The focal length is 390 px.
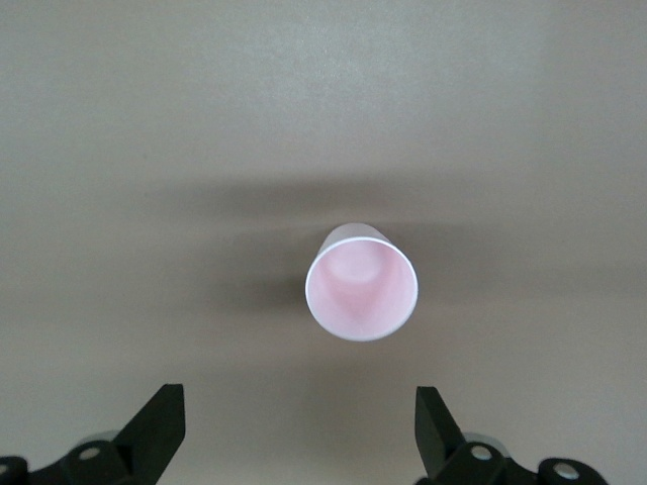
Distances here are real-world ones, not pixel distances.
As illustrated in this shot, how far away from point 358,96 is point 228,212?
14.1 cm

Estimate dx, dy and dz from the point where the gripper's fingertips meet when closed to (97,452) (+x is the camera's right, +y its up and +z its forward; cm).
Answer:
(-5.1, 0.7, -6.1)

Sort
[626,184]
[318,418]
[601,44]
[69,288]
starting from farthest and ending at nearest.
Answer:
[318,418] > [69,288] > [626,184] > [601,44]

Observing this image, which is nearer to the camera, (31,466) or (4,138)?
(4,138)

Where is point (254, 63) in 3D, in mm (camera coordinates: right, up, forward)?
(-55, 139, 295)

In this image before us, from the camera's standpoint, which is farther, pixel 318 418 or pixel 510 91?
pixel 318 418

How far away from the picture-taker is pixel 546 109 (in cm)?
30.8

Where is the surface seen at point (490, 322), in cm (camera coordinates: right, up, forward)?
(15.3, -7.1, 36.5)

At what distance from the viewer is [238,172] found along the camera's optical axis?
0.320 m

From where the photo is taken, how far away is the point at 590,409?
39.6 centimetres

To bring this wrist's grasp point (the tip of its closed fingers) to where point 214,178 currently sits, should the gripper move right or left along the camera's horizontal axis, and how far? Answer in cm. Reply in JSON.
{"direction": "left", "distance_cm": 8.1}

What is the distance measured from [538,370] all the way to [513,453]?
0.338 feet

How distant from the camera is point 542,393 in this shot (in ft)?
1.278

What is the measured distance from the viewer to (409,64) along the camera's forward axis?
29.6cm

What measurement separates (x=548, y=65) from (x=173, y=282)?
0.355 metres

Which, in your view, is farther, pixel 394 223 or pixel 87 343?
pixel 87 343

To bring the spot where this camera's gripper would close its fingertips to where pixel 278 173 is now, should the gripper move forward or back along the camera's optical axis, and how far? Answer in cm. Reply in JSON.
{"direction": "forward", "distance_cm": 15.7}

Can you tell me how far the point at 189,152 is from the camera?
0.315m

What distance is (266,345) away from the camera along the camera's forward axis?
369 millimetres

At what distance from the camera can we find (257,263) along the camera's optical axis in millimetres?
344

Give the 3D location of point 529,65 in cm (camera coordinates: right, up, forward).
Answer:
(15.5, 13.9, 29.7)

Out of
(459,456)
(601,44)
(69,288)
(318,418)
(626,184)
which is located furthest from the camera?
(318,418)

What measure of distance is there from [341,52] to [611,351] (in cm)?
37.1

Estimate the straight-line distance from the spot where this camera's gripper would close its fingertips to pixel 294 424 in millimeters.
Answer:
263

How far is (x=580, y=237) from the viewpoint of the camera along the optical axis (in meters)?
0.340

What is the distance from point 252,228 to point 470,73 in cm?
21.3

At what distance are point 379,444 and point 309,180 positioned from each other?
282mm
